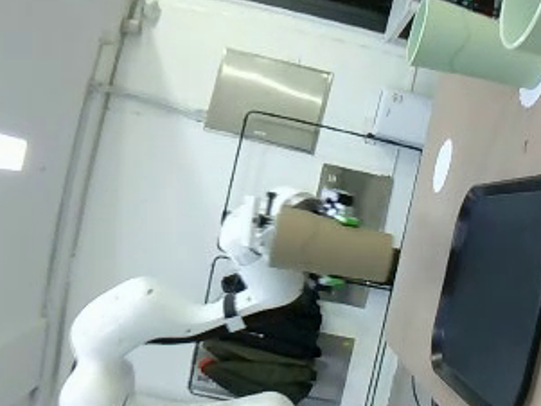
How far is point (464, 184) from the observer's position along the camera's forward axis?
0.946 metres

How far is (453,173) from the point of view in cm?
102.1

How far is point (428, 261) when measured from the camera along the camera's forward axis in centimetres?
107.3

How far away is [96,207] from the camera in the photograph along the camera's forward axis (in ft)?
15.060

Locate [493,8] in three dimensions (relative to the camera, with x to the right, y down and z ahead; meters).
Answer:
(1.070, -0.985, 2.994)

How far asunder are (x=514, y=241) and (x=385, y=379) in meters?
4.089

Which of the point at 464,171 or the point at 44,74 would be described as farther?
the point at 44,74

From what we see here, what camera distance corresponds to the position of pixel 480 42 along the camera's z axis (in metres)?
0.701

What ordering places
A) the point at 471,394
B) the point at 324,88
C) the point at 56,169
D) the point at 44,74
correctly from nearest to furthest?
the point at 471,394 < the point at 44,74 < the point at 56,169 < the point at 324,88

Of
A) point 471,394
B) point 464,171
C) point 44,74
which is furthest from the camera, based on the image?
point 44,74

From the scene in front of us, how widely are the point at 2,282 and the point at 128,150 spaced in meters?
1.471

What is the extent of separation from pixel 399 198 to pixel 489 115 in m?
3.688

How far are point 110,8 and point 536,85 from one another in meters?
3.973

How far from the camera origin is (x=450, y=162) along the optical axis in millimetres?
1070

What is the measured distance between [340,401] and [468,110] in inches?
152.61

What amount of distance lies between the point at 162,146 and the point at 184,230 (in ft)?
2.015

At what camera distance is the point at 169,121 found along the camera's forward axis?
4.582 meters

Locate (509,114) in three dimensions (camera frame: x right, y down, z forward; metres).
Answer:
(0.310, -0.121, 0.809)

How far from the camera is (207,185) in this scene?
4.570 meters

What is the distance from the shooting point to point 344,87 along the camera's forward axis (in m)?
4.561

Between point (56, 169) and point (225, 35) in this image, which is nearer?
point (56, 169)

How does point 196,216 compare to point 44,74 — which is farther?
point 196,216

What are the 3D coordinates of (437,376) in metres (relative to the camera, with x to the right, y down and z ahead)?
(0.218, 0.230, 0.820)
